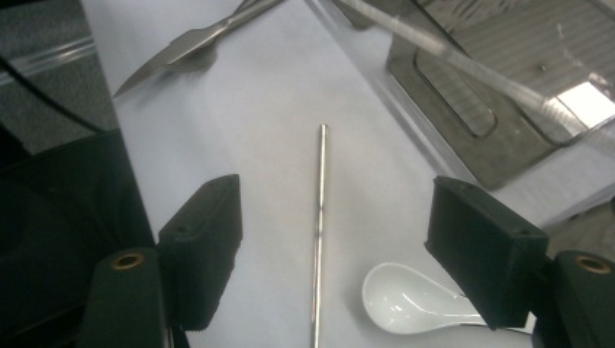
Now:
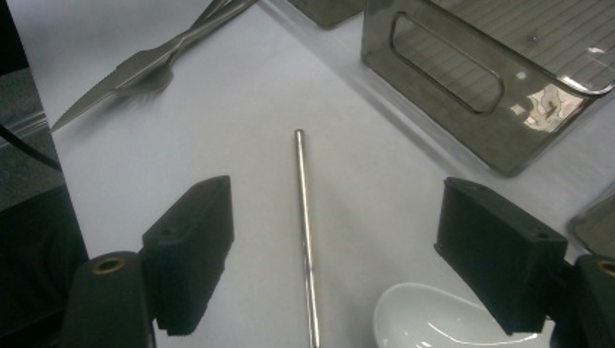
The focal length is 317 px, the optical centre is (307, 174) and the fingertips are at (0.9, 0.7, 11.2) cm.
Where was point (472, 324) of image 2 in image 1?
[435, 298]
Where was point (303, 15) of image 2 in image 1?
[340, 11]
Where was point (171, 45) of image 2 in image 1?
[219, 27]
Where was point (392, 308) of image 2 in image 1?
[377, 280]
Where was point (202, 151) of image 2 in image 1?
[239, 131]
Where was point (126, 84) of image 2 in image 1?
[177, 61]
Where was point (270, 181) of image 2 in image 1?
[294, 166]
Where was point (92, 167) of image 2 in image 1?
[145, 133]
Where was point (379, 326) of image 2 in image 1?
[366, 293]
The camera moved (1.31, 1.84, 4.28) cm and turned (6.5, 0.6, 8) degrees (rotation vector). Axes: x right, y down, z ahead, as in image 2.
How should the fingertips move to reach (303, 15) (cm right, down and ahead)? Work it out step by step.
Match in image 1: (340, 11)
Lens distortion: small
With the camera's turn undone = (340, 11) rotated by (-6.5, -0.6, -8) degrees = (316, 52)
Disparity in y = 52 − 15 = 37 px
Pixels from centre = 52 − 174 = -122 px
Depth = (focal length × move down − pixels from centre × move ahead) ÷ disparity = (317 × 1.84 − (-122) × 4.28) ÷ 37 = (583.28 − (-522.16)) ÷ 37 = 1105.44 ÷ 37 = 29.9 cm
Right of the camera = (x − centre x) × depth ÷ focal length = (303 − 307) × 29.9 ÷ 317 = -0.4 cm
Down from the camera = (y − centre y) × depth ÷ focal length = (15 − 174) × 29.9 ÷ 317 = -15.0 cm
From the fingertips = (right, down, depth) − fingertips = (-0.4, -15.0, 29.9) − (0.9, 0.7, 11.2) = (-1.3, -15.7, 18.7) cm
Between the fingers? no
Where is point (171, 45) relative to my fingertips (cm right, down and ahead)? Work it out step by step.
Match in image 1: (219, 27)
Lens distortion: small
With the camera's turn undone = (219, 27) rotated by (-6.5, -0.6, -8) degrees = (203, 81)
Disparity in y = 81 − 45 = 36 px
Pixels from centre = 81 − 174 = -93 px
Depth = (focal length × move down − pixels from centre × move ahead) ÷ disparity = (317 × 1.84 − (-93) × 4.28) ÷ 36 = (583.28 − (-398.04)) ÷ 36 = 981.32 ÷ 36 = 27.3 cm
Right of the camera = (x − centre x) × depth ÷ focal length = (171 − 307) × 27.3 ÷ 317 = -11.7 cm
Down from the camera = (y − centre y) × depth ÷ focal length = (45 − 174) × 27.3 ÷ 317 = -11.1 cm
From the fingertips = (right, down, depth) − fingertips = (-11.7, -11.1, 27.3) − (0.9, 0.7, 11.2) = (-12.6, -11.8, 16.1) cm
Between the fingers? no
